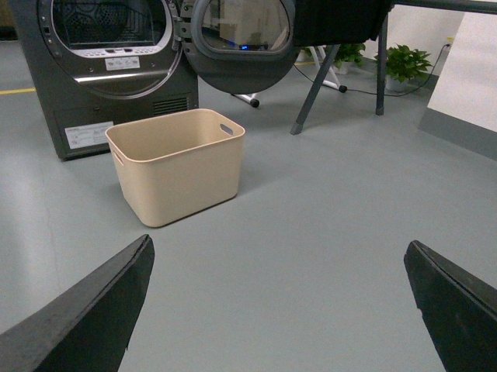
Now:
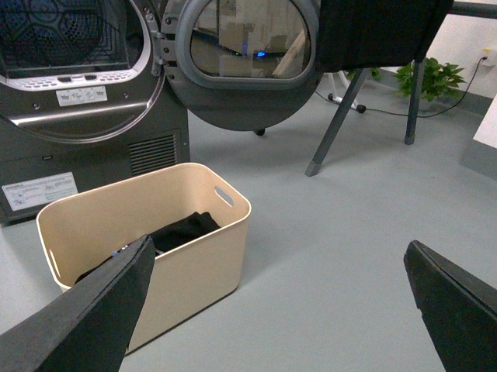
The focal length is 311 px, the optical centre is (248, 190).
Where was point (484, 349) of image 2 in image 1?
on the gripper
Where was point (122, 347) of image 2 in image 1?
on the gripper
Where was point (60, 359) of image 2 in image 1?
on the gripper
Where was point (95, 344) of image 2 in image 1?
on the gripper
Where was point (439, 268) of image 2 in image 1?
on the gripper
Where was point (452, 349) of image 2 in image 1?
on the gripper
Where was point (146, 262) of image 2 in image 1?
on the gripper
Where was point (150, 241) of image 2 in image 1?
on the gripper
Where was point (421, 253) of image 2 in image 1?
on the gripper
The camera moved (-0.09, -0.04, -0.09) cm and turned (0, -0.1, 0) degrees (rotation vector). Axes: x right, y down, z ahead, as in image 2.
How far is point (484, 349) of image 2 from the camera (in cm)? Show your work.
Match in image 1: it moves with the camera, so can't triangulate
Estimated depth ≈ 7.2 cm
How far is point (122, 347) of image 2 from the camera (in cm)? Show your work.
Match in image 1: it moves with the camera, so can't triangulate
Estimated depth ≈ 8.2 cm
